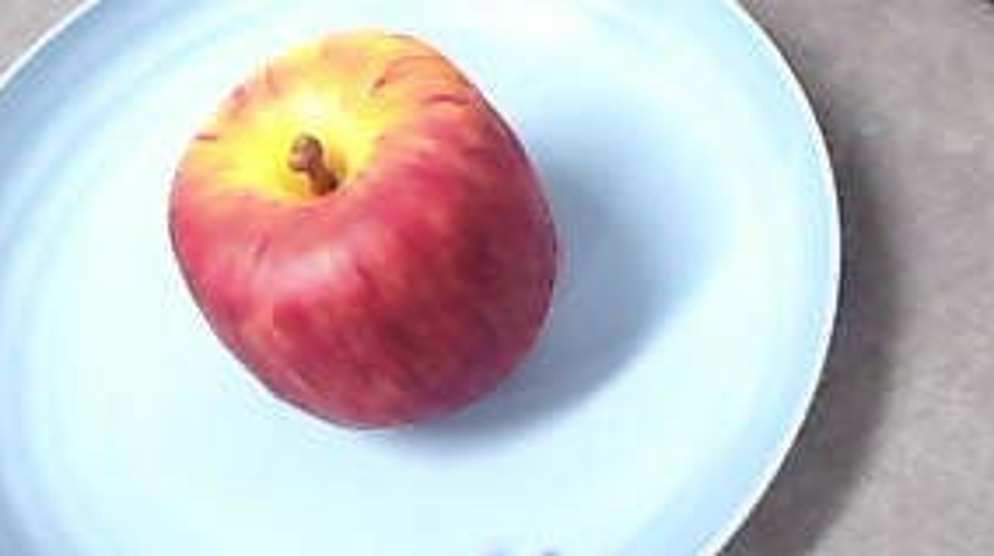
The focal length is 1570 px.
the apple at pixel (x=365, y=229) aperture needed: 65 millimeters
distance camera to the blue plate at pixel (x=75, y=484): 328 millimeters
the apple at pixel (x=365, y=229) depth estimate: 273 millimeters
